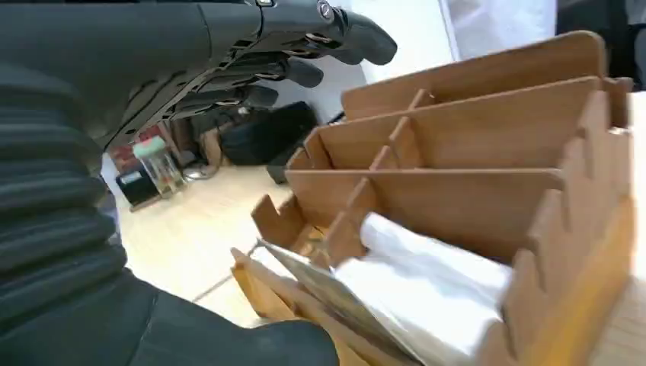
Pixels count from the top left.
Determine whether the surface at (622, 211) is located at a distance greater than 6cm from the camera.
Yes
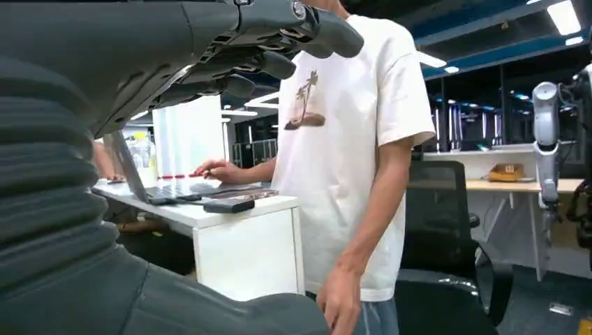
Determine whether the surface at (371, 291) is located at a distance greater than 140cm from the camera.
No
